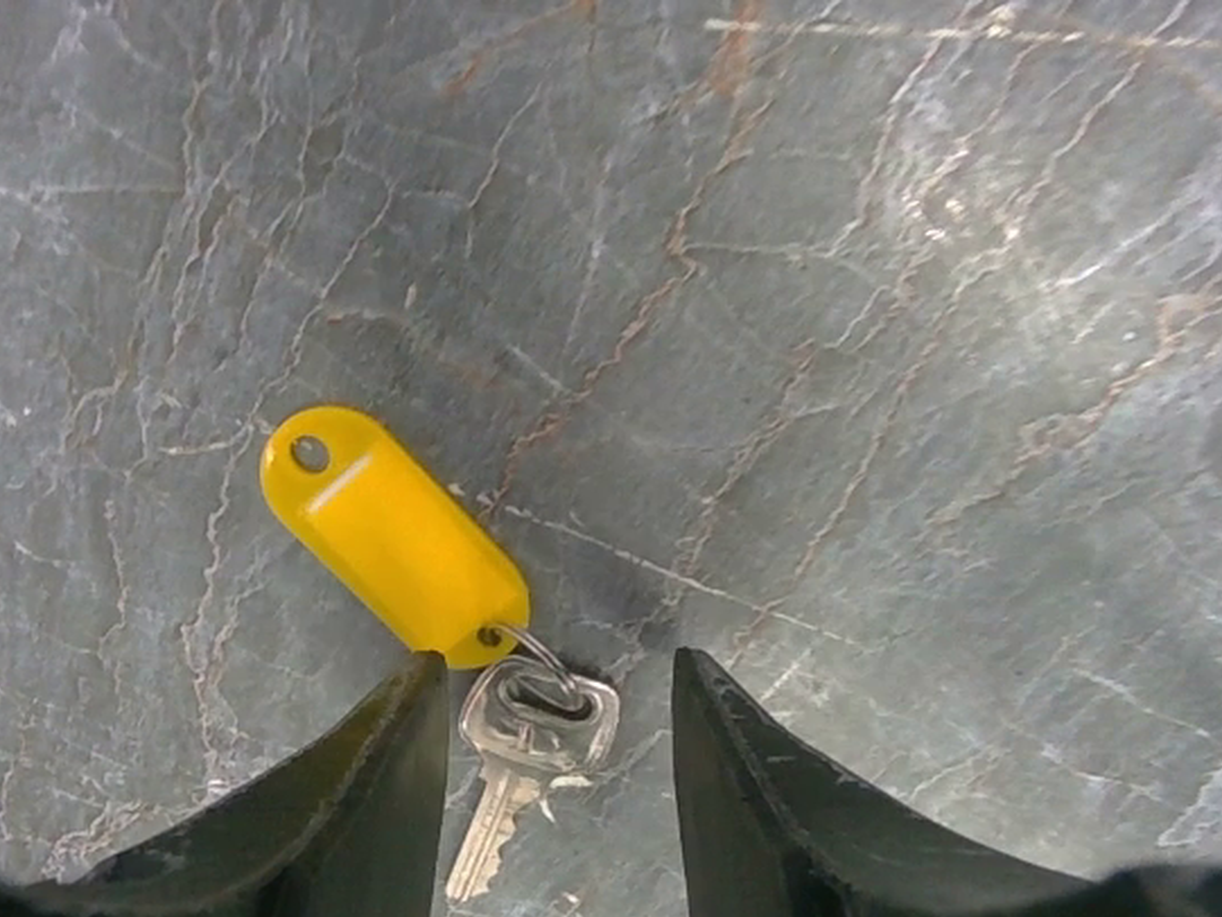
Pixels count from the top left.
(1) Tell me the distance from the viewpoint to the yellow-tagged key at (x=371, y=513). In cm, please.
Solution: 14.6 cm
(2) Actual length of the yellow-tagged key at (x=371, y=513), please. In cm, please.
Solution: 4.9 cm
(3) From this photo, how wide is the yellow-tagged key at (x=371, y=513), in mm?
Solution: 21 mm
